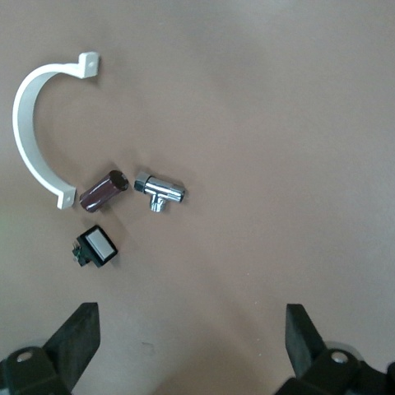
> Tell me how far into the scene the white clip at (24, 123) sits, measured from the camera. (in centimeters) Round it. Reply in plain English.
The camera is 40cm from the white clip at (24, 123).
> For the fingers to point straight at the chrome fitting at (159, 192), how much horizontal and vertical travel is needed in centimeters? Round it. Reply in plain English.
5cm to the left and 5cm up in the gripper frame.
> What's the sideways correction so the jaws line up with the white clip at (24, 123) in centimeters? Round it. Reply in plain English.
About 23cm to the left.
> lateral offset of the little black switch at (94, 248) from the gripper fingers in centimeters? Round it. Reply in plain English.
For the little black switch at (94, 248): 14cm to the left.
> With 11cm more along my pointing direction, would I still be short of the chrome fitting at (159, 192)? True or false?
true
